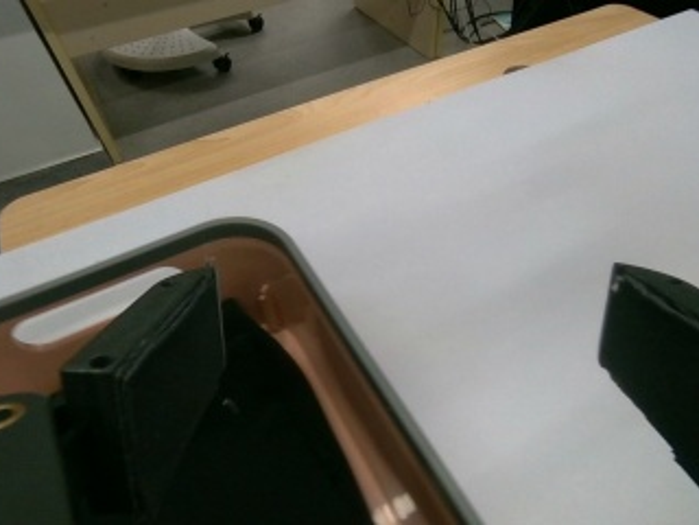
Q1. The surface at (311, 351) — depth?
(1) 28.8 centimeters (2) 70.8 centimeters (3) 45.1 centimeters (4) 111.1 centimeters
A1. (1)

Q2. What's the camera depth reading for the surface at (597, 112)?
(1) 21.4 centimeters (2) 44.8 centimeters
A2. (2)

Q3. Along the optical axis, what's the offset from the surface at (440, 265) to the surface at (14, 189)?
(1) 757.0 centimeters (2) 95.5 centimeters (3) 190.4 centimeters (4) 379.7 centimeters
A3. (2)

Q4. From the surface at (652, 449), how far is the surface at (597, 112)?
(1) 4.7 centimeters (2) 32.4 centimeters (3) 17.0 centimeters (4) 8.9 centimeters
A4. (2)

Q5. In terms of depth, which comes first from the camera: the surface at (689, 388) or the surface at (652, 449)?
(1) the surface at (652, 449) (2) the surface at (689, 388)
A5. (2)

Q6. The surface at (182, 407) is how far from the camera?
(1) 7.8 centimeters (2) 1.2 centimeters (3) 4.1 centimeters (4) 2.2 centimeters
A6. (1)

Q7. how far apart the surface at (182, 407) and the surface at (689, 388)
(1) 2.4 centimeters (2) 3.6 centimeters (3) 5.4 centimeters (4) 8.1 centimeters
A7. (4)

